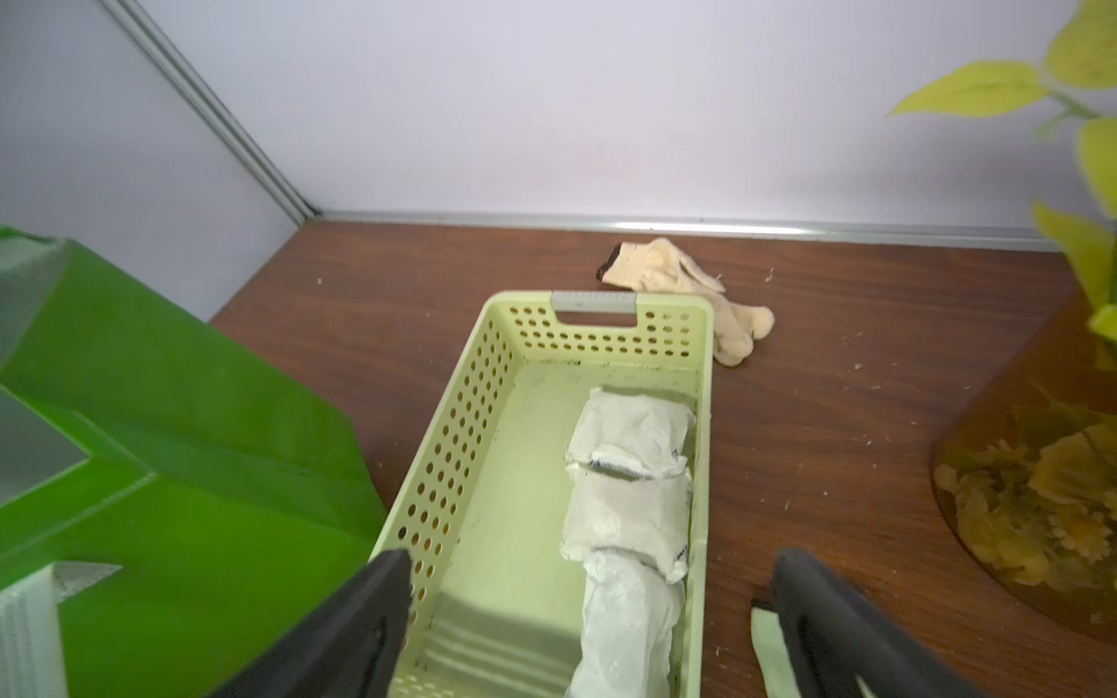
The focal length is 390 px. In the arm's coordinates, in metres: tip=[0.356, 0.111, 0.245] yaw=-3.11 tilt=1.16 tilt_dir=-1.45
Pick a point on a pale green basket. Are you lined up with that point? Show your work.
Pale green basket: pixel (460, 423)
Going straight down, the gripper lands at: (639, 645)
Offset right in the image: about -0.139 m
Offset up in the image: about 0.147 m
Image right, in the arm's axes = (cos(yaw), sin(yaw)) = (cos(-3.11), sin(-3.11)) = (-1.000, -0.032)
Image up, in the arm's axes = (-sin(yaw), cos(yaw)) = (0.032, -1.000)
Move = offset right * image right + offset up * image up = -0.139 * (-1.000, -0.032) + 0.147 * (0.032, -1.000) = (0.144, -0.143) m
Target = tip + move = (0.356, 0.111) + (0.144, -0.143) = (0.500, -0.032) m
Length of the move = sqrt(0.144^2 + (-0.143)^2) = 0.203 m
Lined up (within 0.02 m)? 0.203 >= 0.02, so no
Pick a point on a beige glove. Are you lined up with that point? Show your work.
Beige glove: pixel (665, 272)
Going straight down, the gripper lands at: (639, 645)
Offset right in the image: about 0.061 m
Offset up in the image: about 0.330 m
Image right, in the arm's axes = (cos(yaw), sin(yaw)) = (cos(-3.11), sin(-3.11)) = (-1.000, -0.032)
Image up, in the arm's axes = (-sin(yaw), cos(yaw)) = (0.032, -1.000)
Move = offset right * image right + offset up * image up = 0.061 * (-1.000, -0.032) + 0.330 * (0.032, -1.000) = (-0.050, -0.332) m
Target = tip + move = (0.356, 0.111) + (-0.050, -0.332) = (0.306, -0.221) m
Length of the move = sqrt((-0.050)^2 + (-0.332)^2) = 0.336 m
Lined up (within 0.02 m)? 0.336 >= 0.02, so no
